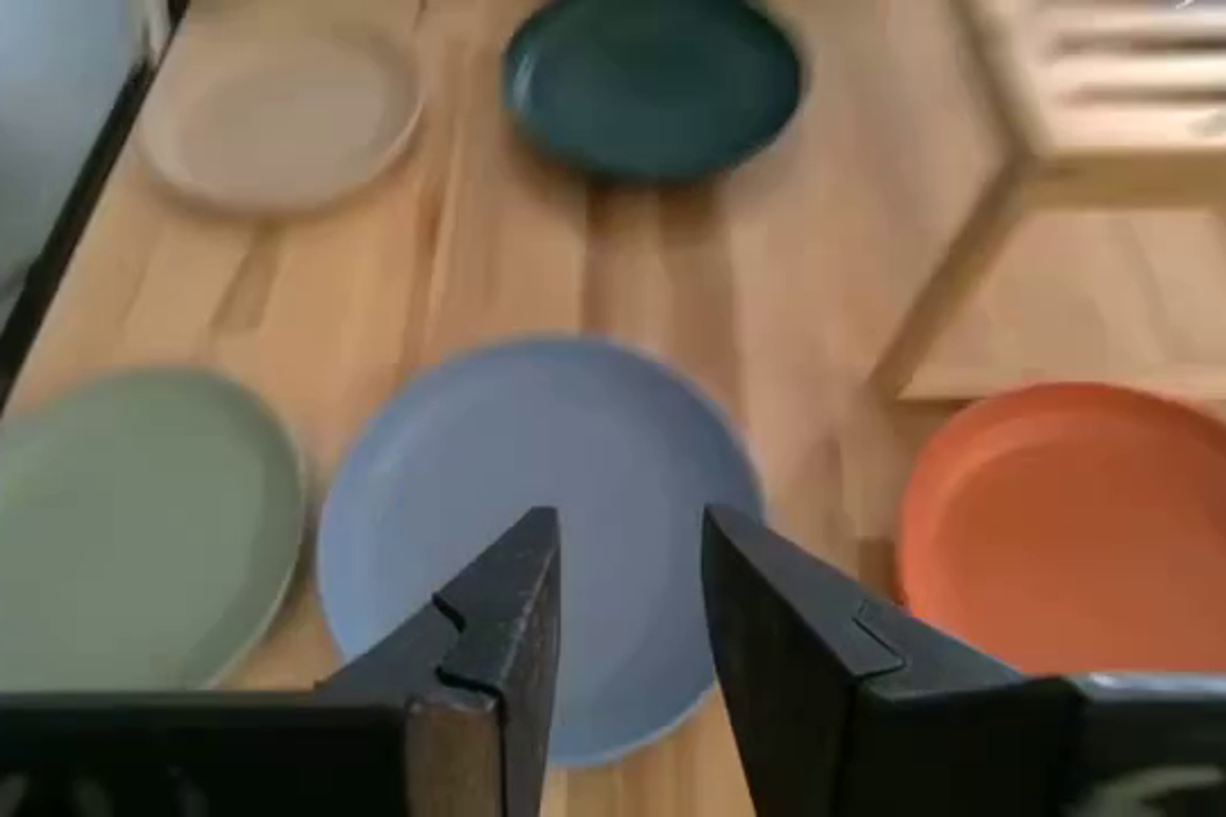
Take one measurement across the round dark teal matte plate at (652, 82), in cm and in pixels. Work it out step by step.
Actual size ≈ 19.0 cm
Edge pixels: (505, 90), (802, 90)
Size in the image = 802 - 505 = 297 px
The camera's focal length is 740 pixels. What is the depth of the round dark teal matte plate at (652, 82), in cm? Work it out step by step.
Distance from the camera = focal length × actual size / size in the image = 740 × 19.0 / 297 = 47.3 cm
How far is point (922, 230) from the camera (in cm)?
43.5
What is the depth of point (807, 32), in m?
0.528
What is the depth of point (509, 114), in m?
0.499
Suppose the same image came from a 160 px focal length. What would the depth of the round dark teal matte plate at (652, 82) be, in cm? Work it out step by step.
Distance from the camera = focal length × actual size / size in the image = 160 × 19.0 / 297 = 10.2 cm
